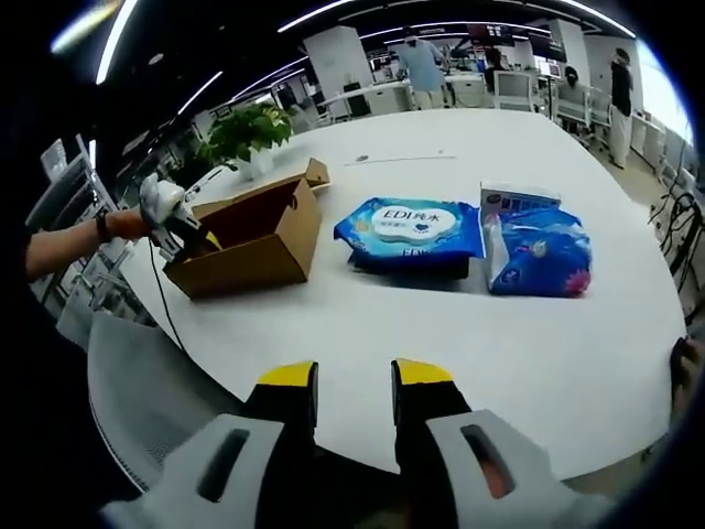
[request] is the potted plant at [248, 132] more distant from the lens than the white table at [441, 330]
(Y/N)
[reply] Y
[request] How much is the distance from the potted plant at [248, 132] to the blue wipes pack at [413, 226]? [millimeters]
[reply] Estimated: 702 millimeters.
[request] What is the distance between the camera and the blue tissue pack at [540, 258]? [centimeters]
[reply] 18.0 centimeters.
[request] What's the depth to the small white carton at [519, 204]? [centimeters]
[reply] The camera is 23.8 centimeters from the small white carton at [519, 204].
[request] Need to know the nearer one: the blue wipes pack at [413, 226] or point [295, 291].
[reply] The blue wipes pack at [413, 226], it seems.
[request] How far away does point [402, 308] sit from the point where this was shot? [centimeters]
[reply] Its depth is about 25.0 centimeters.
